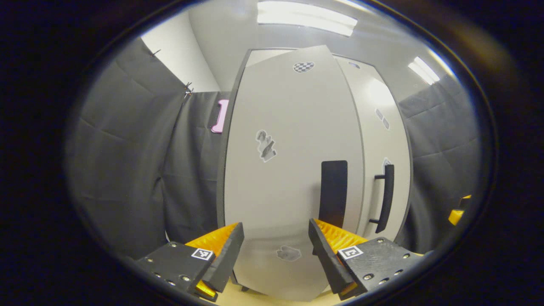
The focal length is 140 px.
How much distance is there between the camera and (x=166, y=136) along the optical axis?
880 mm

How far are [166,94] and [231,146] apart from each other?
1.13 meters

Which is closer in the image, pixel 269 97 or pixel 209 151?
pixel 269 97

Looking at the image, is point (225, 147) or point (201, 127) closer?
point (225, 147)

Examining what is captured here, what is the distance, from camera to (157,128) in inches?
30.15

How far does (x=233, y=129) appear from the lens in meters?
0.31

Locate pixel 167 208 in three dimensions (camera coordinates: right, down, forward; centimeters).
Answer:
(-80.1, 46.6, 73.9)

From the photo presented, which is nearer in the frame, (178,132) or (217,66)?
(178,132)

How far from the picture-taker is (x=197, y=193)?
33.81 inches

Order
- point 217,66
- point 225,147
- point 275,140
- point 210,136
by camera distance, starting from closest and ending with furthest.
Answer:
point 275,140 → point 225,147 → point 210,136 → point 217,66

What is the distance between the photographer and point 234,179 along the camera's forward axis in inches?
10.61

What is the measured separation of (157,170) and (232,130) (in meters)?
0.91

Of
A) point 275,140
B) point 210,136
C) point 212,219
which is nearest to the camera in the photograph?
point 275,140

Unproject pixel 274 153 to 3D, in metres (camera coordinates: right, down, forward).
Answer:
(0.005, -0.004, 0.227)

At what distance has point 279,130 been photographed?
0.23 meters

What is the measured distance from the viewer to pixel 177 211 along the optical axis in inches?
30.03

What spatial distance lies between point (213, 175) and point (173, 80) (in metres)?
1.09

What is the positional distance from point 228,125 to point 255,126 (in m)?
0.09

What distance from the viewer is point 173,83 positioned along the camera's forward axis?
846mm

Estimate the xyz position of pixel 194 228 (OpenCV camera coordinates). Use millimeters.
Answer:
(-573, 623, 758)

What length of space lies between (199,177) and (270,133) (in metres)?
0.88

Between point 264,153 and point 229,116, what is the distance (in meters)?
0.17

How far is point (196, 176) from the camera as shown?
2.948 ft
